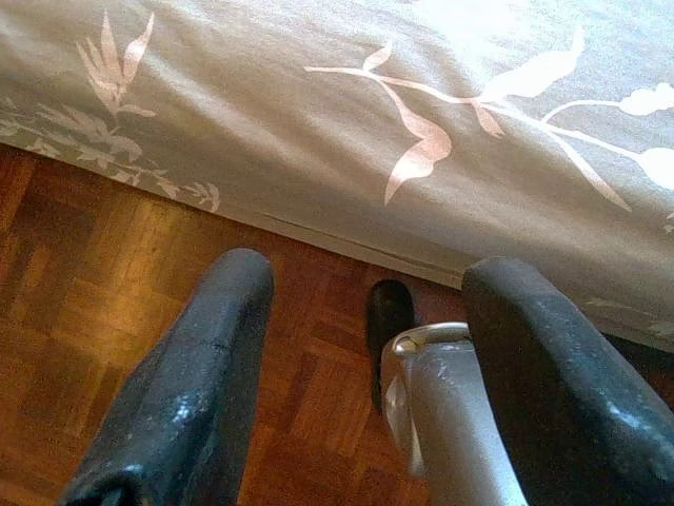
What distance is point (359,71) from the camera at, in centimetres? 23.1 centimetres.
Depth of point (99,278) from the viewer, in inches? 26.6 inches.
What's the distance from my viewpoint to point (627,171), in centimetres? 22.3 centimetres.
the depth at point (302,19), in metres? 0.230 metres.
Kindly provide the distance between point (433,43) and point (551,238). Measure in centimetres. 13.0 centimetres.
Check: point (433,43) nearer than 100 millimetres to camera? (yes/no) No.
